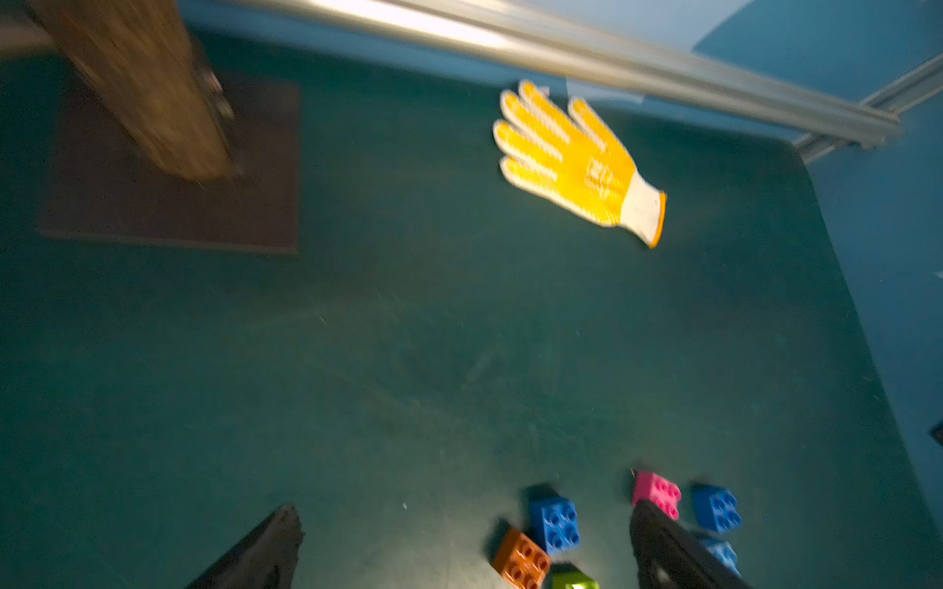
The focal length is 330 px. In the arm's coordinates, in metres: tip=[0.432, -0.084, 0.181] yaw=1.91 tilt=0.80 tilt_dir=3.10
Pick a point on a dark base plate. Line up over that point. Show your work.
Dark base plate: pixel (116, 199)
Spot straight below the gripper: (387, 440)
Error right in the image: about -0.188 m
Error up in the image: about 0.151 m
Image right, in the arm's axes = (cos(yaw), sin(yaw)) = (cos(1.91), sin(1.91)) = (-0.333, 0.943)
Image up, in the arm's axes = (-sin(yaw), cos(yaw)) = (-0.943, -0.333)
Move = error right * image right + error up * image up = -0.188 * (-0.333, 0.943) + 0.151 * (-0.943, -0.333) = (-0.080, -0.228) m
Target = tip + move = (0.432, -0.084) + (-0.080, -0.228) = (0.352, -0.312) m
Length of the move = sqrt((-0.080)^2 + (-0.228)^2) = 0.242 m
Lined up already (within 0.02 m)? 0.242 >= 0.02, so no
